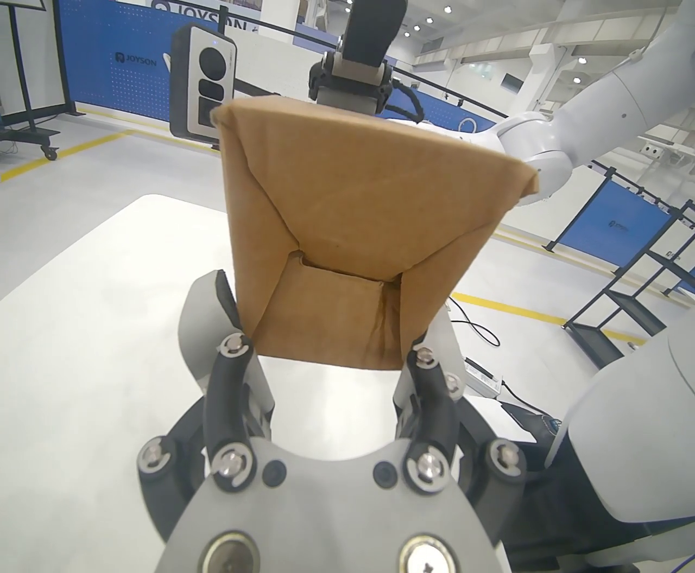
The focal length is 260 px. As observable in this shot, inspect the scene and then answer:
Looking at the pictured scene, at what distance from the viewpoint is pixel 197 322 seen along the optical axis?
89mm

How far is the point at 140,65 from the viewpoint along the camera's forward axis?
2.211 metres

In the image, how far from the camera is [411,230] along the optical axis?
8.0 centimetres

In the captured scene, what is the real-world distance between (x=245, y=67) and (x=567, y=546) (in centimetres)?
337.3

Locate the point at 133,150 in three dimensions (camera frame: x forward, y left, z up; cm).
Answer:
(213.8, 171.7, 121.6)

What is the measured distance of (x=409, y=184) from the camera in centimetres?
7.1

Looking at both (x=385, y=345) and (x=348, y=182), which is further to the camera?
(x=385, y=345)

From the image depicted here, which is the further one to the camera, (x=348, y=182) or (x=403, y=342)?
(x=403, y=342)

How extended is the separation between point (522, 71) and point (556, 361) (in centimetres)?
476.8

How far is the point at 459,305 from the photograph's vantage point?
1.796 metres

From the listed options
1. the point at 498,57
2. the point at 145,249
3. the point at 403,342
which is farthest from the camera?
the point at 498,57

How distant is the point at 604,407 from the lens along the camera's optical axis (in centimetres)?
32.1

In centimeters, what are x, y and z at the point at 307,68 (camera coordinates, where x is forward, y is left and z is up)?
(224.7, 22.5, 200.7)

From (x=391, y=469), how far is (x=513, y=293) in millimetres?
2552

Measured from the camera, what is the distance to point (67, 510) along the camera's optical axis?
6.77 inches

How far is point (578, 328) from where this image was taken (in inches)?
73.90

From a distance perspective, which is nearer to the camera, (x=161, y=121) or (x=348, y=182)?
(x=348, y=182)

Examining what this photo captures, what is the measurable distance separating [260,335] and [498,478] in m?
0.086

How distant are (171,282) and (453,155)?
41.4 cm

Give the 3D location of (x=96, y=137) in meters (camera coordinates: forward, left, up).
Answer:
(2.150, 2.099, 1.378)

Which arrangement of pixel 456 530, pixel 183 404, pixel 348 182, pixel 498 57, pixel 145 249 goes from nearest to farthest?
pixel 456 530, pixel 348 182, pixel 183 404, pixel 145 249, pixel 498 57

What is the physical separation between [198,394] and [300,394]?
0.369 feet

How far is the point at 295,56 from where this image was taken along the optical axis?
2.192 metres
